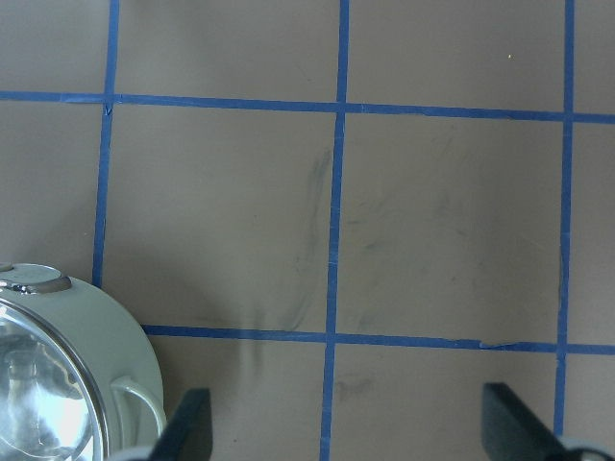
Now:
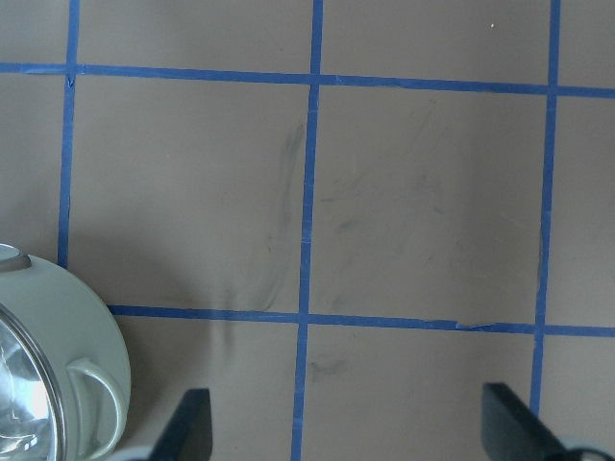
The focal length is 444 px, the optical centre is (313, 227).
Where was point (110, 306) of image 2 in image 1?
[143, 326]
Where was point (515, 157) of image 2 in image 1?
[534, 180]
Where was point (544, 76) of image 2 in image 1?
[560, 103]
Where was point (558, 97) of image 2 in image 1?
[574, 123]
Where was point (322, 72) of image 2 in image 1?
[348, 101]
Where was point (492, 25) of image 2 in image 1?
[509, 56]
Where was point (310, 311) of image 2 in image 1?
[337, 331]
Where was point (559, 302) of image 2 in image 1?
[580, 321]
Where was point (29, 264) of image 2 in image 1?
[69, 285]
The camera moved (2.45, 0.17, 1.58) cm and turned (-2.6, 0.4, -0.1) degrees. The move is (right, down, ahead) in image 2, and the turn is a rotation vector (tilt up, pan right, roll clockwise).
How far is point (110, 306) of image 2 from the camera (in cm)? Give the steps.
In image 1: (143, 326)
Lens distortion: small
Without the rotation = (143, 326) rotated by (2.6, -0.4, 0.1) degrees = (141, 305)
Disparity in x = 141 − 110 = 31 px
Pixels from centre = 141 − 313 = -172 px
Depth = (focal length × move right − pixels from centre × move ahead) / disparity = (444 × 2.45 − (-172) × 1.58) / 31 = (1087.8 − (-271.76)) / 31 = 1359.56 / 31 = 43.9 cm
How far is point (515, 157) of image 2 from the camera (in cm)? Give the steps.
In image 1: (534, 180)
Lens distortion: small
Without the rotation = (534, 180) rotated by (2.6, -0.4, 0.1) degrees = (532, 160)
Disparity in x = 532 − 515 = 17 px
Pixels from centre = 532 − 313 = 219 px
Depth = (focal length × move right − pixels from centre × move ahead) / disparity = (444 × 2.45 − 219 × 1.58) / 17 = (1087.8 − 346.02) / 17 = 741.78 / 17 = 43.6 cm
